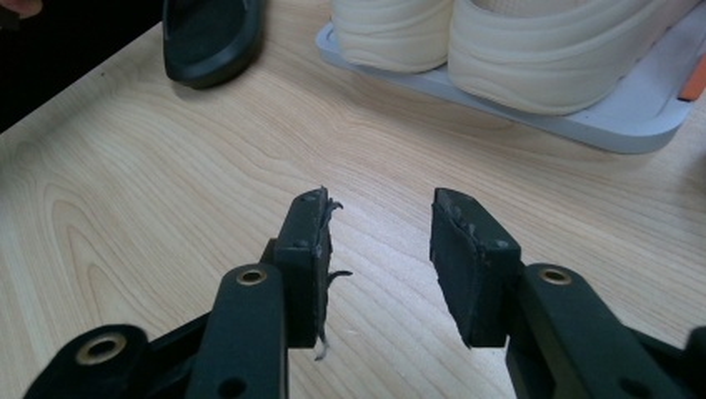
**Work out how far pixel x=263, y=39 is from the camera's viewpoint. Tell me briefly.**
Measured from the camera, pixel x=263, y=39 is 334 mm away.

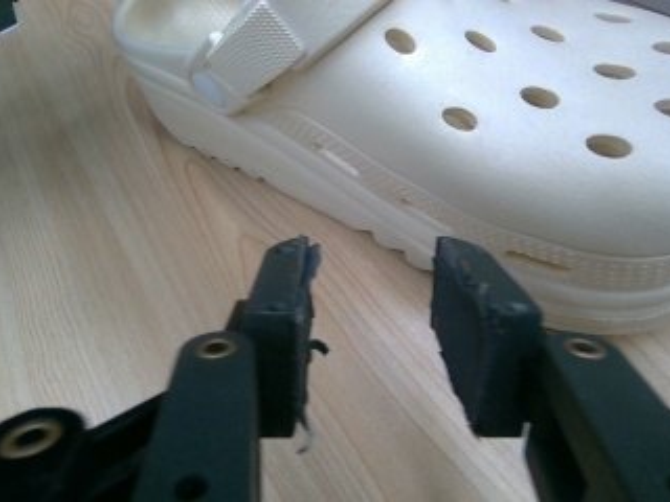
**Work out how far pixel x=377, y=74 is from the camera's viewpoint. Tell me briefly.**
Measured from the camera, pixel x=377, y=74 is 140 mm away.

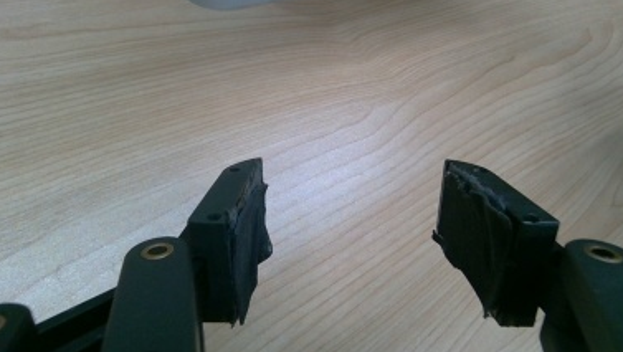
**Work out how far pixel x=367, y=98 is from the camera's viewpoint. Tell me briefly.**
Measured from the camera, pixel x=367, y=98 is 209 mm away.

